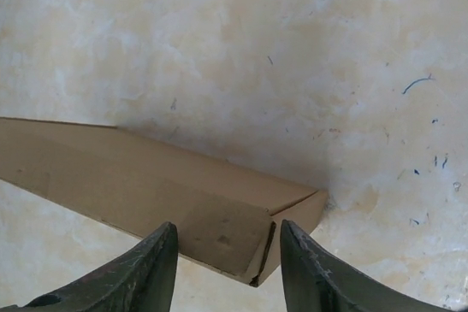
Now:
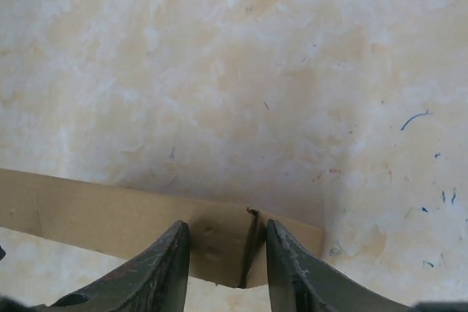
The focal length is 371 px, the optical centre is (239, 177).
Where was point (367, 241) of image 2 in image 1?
[360, 198]
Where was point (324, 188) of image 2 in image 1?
[323, 146]
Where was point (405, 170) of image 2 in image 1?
[402, 133]
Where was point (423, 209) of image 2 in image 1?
[415, 172]
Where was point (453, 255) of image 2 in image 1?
[437, 214]
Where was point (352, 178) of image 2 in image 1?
[351, 138]
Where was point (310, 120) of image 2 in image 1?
[313, 78]
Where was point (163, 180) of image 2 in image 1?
[165, 130]
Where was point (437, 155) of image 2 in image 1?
[435, 120]
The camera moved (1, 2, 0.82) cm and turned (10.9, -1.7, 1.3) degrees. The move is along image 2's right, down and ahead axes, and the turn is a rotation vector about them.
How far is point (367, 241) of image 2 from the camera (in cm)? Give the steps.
Match in image 1: (360, 198)
Lens distortion: small
Corrected for the turn = (360, 198) rotated by (-10.9, 1.7, -1.3) degrees = (377, 268)
Disparity in y = 268 - 241 = 27 px
Pixels from centre = 268 - 177 = 91 px
Depth = (focal length * move down - pixels from centre * move ahead) / disparity = (371 * 2 - 91 * 0.82) / 27 = (742 - 74.62) / 27 = 667.38 / 27 = 24.7 cm
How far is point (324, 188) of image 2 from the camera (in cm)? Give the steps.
Match in image 1: (323, 146)
Lens distortion: small
Corrected for the turn = (323, 146) rotated by (-10.9, 1.7, -1.3) degrees = (335, 215)
Disparity in y = 215 - 188 = 27 px
Pixels from centre = 215 - 177 = 38 px
Depth = (focal length * move down - pixels from centre * move ahead) / disparity = (371 * 2 - 38 * 0.82) / 27 = (742 - 31.16) / 27 = 710.84 / 27 = 26.3 cm
